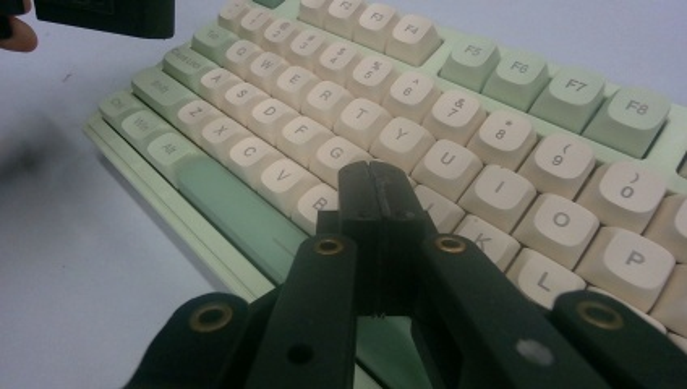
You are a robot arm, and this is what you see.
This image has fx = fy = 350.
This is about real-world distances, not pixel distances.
Going straight from point x=603, y=253 to point x=517, y=112 covers 5.6 centimetres.
Point x=413, y=208 lies at a distance from point x=394, y=216 of about 0.6 centimetres.
In this image, the depth of point x=603, y=253 is roughly 9.2 centimetres.
From the camera's viewpoint, the closer of point x=21, y=222 and point x=517, y=112 is point x=517, y=112.
